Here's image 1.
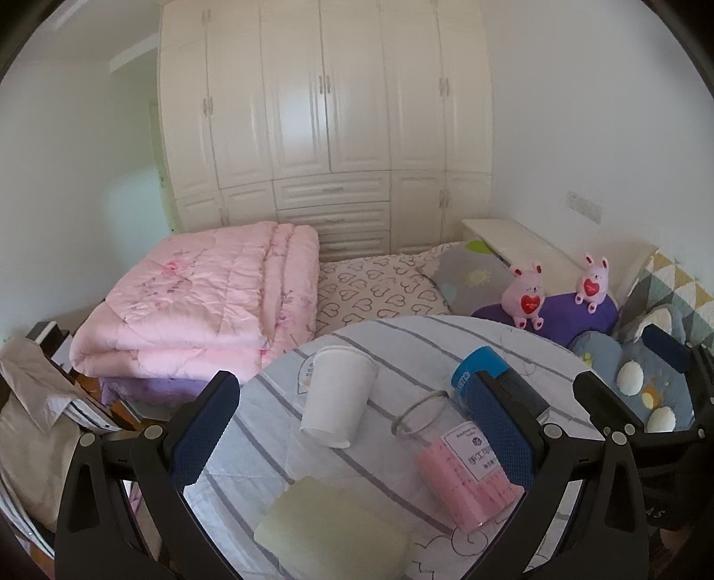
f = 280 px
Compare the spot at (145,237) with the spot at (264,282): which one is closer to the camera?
the spot at (264,282)

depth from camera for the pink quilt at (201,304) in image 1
806 mm

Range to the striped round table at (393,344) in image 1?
388 mm

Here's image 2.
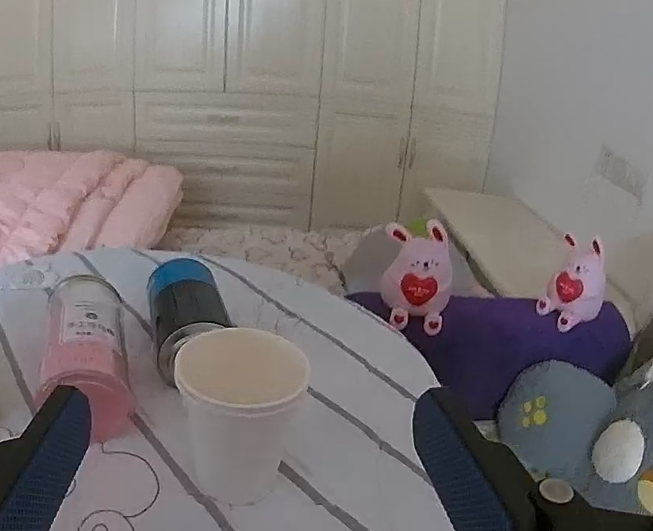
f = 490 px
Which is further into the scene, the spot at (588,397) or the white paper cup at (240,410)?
the spot at (588,397)

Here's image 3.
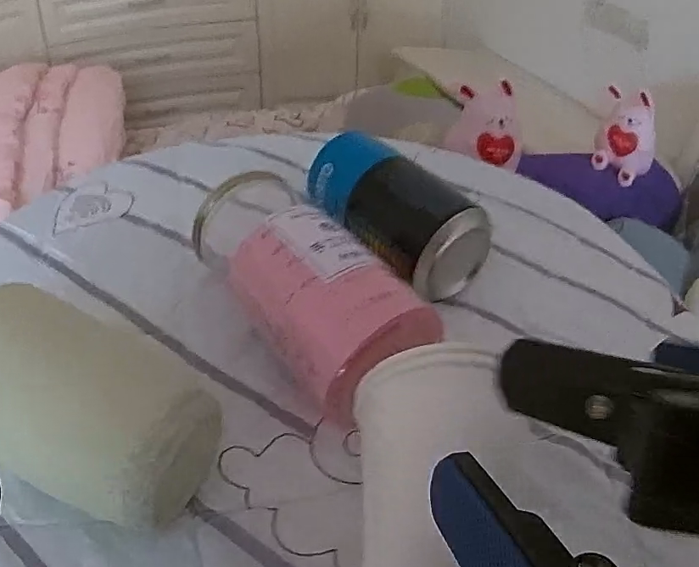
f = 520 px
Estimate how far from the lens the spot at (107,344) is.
184 mm

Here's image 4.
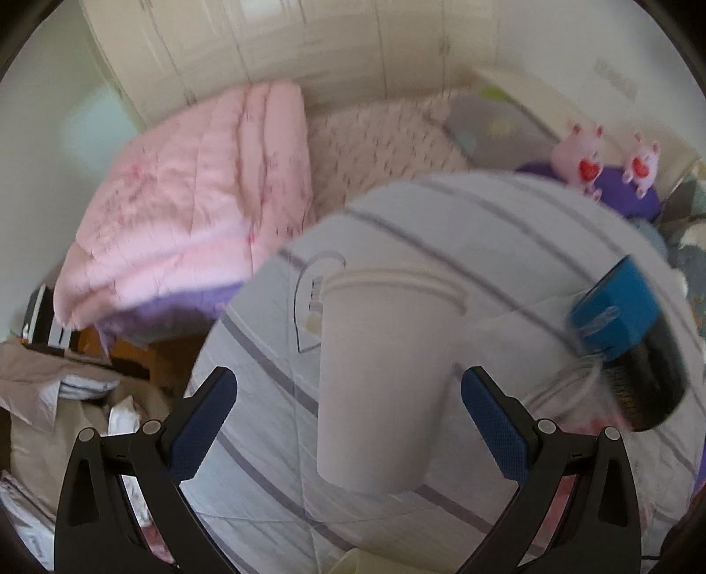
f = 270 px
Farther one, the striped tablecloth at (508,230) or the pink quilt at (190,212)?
the pink quilt

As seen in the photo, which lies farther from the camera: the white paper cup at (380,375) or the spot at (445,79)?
the spot at (445,79)

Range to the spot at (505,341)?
152 mm

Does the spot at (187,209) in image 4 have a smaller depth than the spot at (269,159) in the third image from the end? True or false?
true

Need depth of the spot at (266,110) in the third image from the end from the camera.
2031 mm

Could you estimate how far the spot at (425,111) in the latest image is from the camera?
1034 mm

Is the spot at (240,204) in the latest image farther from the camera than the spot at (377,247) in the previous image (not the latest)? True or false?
true

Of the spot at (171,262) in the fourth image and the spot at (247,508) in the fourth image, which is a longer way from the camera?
the spot at (171,262) in the fourth image

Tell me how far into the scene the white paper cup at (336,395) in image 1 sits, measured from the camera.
259 mm

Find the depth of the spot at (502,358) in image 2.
796 mm

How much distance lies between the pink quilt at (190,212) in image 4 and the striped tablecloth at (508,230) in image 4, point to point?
629 mm

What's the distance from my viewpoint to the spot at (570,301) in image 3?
329 mm

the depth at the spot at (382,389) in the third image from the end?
401 mm

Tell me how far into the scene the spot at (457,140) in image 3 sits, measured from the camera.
731 mm

